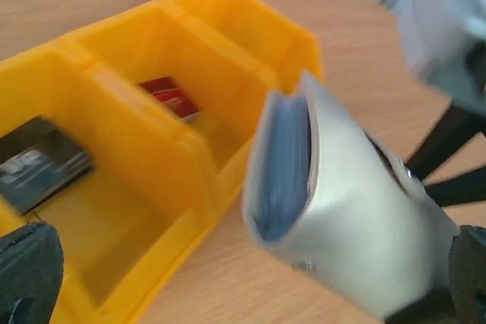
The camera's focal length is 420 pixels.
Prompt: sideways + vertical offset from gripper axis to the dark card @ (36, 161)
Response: 16.2 centimeters left and 10.2 centimeters down

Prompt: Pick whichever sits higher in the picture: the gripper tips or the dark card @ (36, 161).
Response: The dark card @ (36, 161)

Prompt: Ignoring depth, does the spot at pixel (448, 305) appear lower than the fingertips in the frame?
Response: Yes

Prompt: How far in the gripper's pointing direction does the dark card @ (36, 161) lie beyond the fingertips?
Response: About 18.1 centimeters

